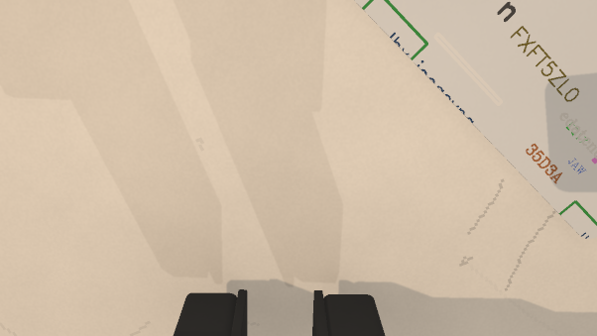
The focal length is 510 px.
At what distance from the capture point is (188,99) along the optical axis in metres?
0.115

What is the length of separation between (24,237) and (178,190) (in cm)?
4.1

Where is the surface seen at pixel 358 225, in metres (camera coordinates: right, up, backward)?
(0.015, -0.014, -0.125)

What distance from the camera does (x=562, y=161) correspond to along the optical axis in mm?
120

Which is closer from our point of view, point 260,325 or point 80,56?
point 80,56

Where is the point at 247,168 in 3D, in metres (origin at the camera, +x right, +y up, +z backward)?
(-0.012, 0.000, -0.120)

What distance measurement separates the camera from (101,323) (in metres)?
0.134

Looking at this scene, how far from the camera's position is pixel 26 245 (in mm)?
126

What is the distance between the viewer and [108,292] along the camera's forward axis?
5.15 inches

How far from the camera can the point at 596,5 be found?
10.9 centimetres

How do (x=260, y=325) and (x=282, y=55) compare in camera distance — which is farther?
(x=260, y=325)

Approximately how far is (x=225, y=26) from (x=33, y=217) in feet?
0.217

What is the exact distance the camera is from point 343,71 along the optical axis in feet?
0.372

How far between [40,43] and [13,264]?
0.184 ft

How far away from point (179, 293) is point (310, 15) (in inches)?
2.98

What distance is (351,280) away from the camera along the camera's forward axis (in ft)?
0.427

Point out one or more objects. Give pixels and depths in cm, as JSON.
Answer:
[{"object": "card", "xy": [520, 78], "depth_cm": 11.4}]
